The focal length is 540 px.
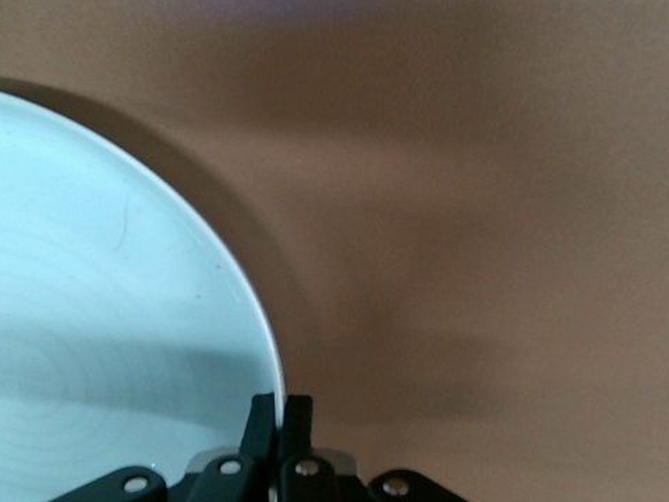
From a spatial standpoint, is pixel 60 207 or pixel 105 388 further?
pixel 105 388

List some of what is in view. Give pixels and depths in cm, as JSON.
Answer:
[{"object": "plate", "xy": [39, 317], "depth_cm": 15.1}]

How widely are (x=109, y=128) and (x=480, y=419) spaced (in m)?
0.134

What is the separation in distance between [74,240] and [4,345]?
44 mm

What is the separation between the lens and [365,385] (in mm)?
163

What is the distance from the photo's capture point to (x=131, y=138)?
133 mm

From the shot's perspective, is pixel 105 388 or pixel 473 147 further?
pixel 105 388

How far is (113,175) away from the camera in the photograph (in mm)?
131

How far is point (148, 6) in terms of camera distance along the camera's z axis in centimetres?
11.9

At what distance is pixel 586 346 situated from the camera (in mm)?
154

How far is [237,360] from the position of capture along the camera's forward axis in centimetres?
15.2

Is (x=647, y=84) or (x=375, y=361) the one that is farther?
(x=375, y=361)

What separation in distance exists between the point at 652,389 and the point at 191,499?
0.434ft

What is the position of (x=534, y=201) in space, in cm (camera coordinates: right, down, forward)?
(5.0, -1.3, 13.6)

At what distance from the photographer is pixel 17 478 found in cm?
17.4

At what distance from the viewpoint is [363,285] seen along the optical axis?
148 millimetres

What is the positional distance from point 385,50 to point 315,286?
64 mm

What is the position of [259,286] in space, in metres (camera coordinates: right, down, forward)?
(-0.021, 0.010, 0.150)
